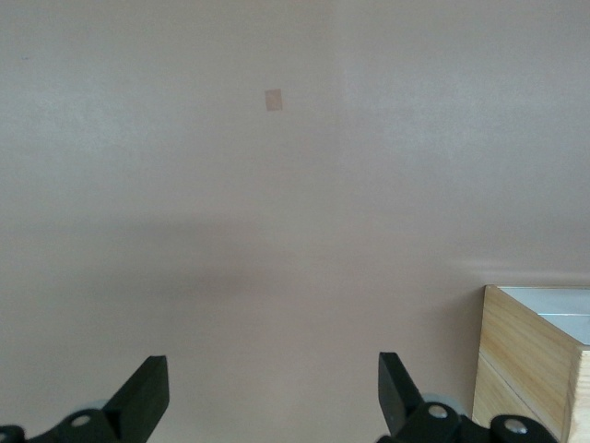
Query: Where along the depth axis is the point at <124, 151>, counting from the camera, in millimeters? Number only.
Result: 551
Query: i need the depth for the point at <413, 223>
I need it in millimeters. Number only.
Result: 553
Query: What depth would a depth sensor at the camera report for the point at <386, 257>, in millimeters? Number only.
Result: 564
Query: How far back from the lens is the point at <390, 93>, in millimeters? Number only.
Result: 522
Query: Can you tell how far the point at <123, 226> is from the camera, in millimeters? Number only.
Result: 572
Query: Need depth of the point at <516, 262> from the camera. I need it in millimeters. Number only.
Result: 556
